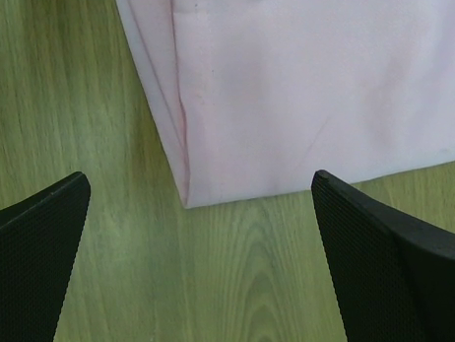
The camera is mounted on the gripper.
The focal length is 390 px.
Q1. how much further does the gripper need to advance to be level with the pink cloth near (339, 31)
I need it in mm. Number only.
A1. 90

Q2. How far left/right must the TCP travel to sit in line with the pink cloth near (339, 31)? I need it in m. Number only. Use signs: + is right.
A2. 0.073

